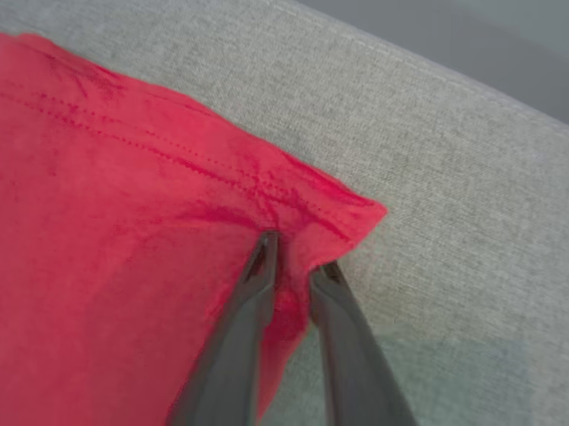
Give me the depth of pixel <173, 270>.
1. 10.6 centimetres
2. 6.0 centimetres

1

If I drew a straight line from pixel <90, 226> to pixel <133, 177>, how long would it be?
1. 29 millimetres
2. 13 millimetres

1

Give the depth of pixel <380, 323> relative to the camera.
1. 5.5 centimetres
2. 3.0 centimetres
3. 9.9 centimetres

3

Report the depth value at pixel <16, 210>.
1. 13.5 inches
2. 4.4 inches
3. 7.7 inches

2

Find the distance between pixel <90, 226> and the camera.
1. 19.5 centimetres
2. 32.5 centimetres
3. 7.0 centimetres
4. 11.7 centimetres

4

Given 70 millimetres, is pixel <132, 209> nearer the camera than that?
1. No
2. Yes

1

